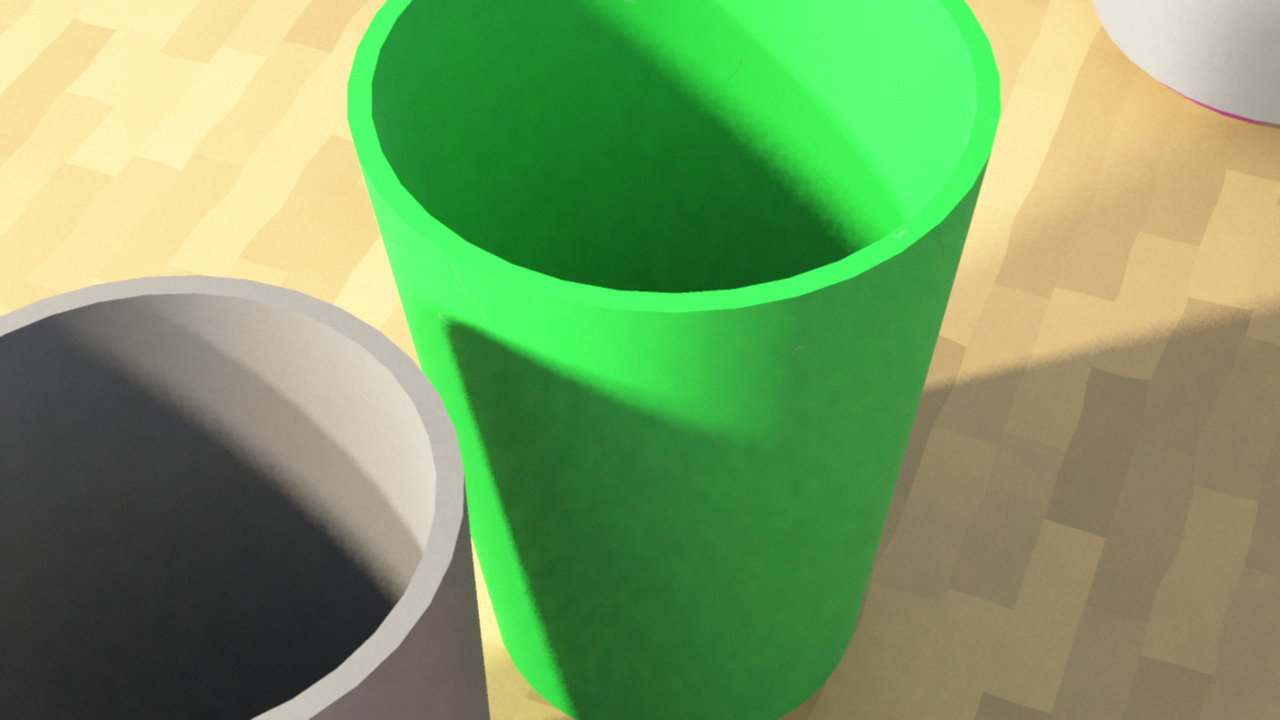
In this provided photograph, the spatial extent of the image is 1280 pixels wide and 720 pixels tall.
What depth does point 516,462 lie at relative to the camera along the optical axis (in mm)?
300

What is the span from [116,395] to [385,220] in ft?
0.126

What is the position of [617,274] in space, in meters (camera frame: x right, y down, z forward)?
(-0.003, -0.013, 0.357)

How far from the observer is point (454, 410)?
304 millimetres

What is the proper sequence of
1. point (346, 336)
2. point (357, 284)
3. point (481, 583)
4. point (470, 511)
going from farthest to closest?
1. point (357, 284)
2. point (481, 583)
3. point (470, 511)
4. point (346, 336)

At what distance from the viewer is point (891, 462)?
1.039 feet

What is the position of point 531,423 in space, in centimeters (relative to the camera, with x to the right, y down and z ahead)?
(-1.3, 0.8, 28.9)

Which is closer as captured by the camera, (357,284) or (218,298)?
(218,298)

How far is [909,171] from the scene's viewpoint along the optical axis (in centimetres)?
31.9

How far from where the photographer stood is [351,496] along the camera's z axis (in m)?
0.288

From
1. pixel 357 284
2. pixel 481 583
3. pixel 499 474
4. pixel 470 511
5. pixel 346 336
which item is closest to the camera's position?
pixel 346 336

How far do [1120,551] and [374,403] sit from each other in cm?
15.0

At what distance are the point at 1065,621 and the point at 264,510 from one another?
13.3 cm

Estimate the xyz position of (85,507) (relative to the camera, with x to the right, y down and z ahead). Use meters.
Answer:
(-0.069, 0.018, 0.291)

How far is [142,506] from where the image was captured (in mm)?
295

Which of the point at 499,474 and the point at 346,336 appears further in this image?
the point at 499,474

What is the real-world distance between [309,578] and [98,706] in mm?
36

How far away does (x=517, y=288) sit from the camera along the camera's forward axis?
10.54 inches

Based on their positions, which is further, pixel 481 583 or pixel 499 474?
pixel 481 583

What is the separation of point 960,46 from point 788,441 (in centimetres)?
5.5

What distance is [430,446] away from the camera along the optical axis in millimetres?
253

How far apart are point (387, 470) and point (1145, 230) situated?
19.2 cm

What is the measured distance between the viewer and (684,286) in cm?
36.0
